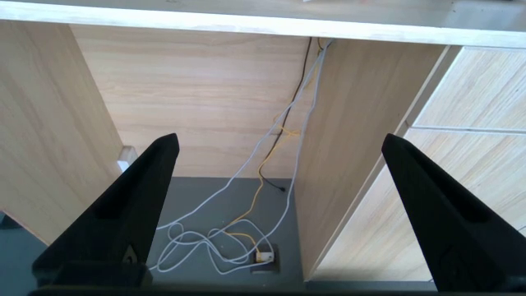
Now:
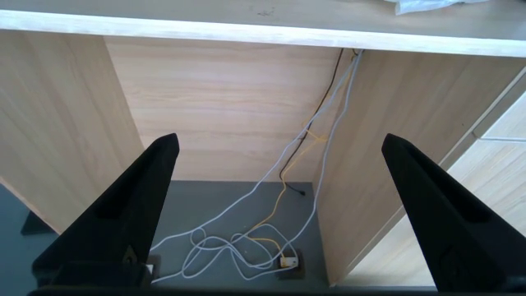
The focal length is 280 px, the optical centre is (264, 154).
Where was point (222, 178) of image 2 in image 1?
[202, 174]
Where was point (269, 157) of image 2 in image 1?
[247, 153]
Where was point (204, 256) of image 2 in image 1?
[180, 251]
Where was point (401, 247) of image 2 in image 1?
[363, 240]
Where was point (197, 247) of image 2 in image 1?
[174, 241]
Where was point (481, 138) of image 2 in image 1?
[412, 127]
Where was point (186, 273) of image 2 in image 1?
[161, 267]
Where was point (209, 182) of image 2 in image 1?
[190, 178]
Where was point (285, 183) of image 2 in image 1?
[263, 179]
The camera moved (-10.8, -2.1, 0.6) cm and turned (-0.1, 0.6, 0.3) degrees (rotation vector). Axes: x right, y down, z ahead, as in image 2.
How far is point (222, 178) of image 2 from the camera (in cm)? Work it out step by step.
Same point in image 1: (202, 174)
Lens distortion: small
Without the rotation = (202, 174) rotated by (0.1, -0.6, -0.3) degrees = (199, 174)
Parallax in x = 199 - 222 = -23 px
Pixels from centre = 199 - 264 = -65 px
Depth = (focal length * move right - pixels from centre * move ahead) / parallax = (280 * (-10.8) - (-65) * 0.6) / (-23) = (-3024 - (-39)) / (-23) = -2985 / (-23) = 129.8 cm
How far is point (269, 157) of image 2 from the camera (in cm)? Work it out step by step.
Same point in image 1: (247, 153)
Lens distortion: small
Without the rotation = (247, 153) rotated by (0.1, -0.6, -0.3) degrees = (244, 153)
Parallax in x = 244 - 269 = -25 px
Pixels from centre = 244 - 264 = -20 px
Depth = (focal length * move right - pixels from centre * move ahead) / parallax = (280 * (-10.8) - (-20) * 0.6) / (-25) = (-3024 - (-12)) / (-25) = -3012 / (-25) = 120.5 cm
